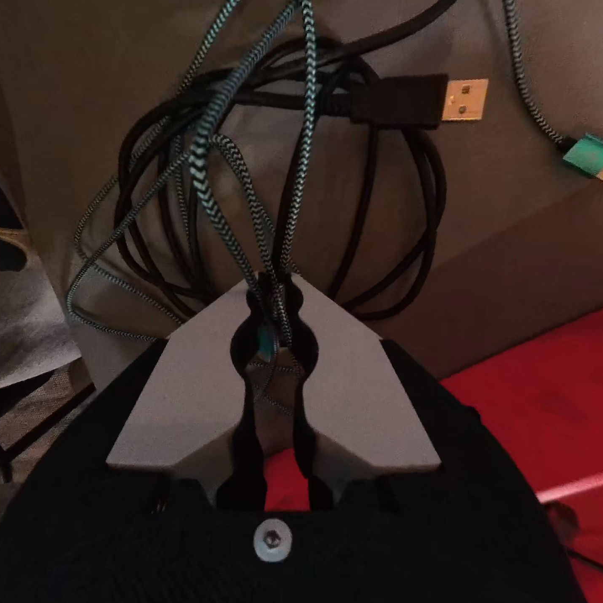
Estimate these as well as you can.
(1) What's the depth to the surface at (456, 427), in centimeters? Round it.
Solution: Roughly 7 centimeters.
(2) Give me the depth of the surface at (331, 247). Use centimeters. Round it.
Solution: Somewhere near 20 centimeters.
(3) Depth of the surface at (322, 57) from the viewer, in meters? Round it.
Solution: 0.16 meters or so.
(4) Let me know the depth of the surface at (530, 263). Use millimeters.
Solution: Maybe 193 millimeters.
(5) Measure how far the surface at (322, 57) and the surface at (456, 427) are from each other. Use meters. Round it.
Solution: Somewhere around 0.16 meters.
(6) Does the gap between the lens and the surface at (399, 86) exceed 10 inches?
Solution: No
